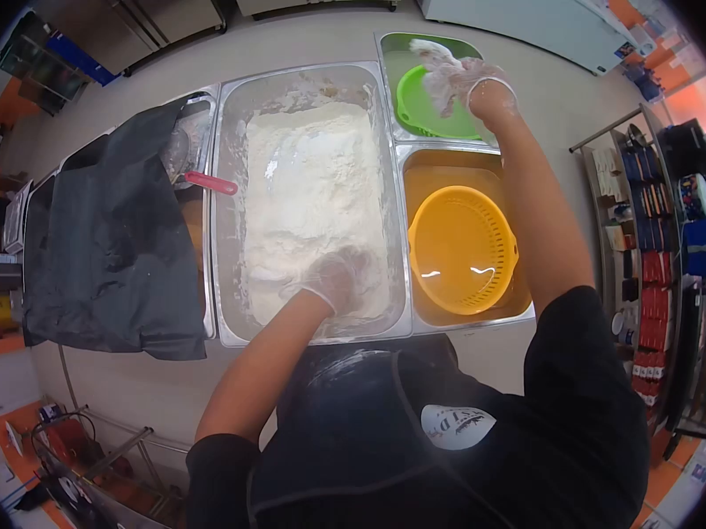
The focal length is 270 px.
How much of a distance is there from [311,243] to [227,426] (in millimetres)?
362

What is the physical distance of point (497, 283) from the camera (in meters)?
0.474

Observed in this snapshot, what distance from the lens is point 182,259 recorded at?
1.416ft

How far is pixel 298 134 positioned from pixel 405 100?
252 mm

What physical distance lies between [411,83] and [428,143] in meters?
0.164

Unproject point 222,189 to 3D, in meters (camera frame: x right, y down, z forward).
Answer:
(-0.218, -0.129, 0.410)

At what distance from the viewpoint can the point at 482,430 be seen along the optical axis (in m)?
0.182

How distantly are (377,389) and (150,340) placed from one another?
1.439ft

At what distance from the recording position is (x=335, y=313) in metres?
0.412

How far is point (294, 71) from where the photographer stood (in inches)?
17.04

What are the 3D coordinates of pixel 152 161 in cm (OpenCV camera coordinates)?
(-35.4, -18.7, 36.2)

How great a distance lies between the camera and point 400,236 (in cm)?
42.4

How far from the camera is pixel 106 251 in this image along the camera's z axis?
399 mm

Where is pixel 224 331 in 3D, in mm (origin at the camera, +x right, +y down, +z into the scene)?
(-216, 112, 412)

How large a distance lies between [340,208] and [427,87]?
292 mm

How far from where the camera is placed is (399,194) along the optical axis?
429mm

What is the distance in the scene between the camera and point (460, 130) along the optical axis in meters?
0.464

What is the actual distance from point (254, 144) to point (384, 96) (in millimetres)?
311
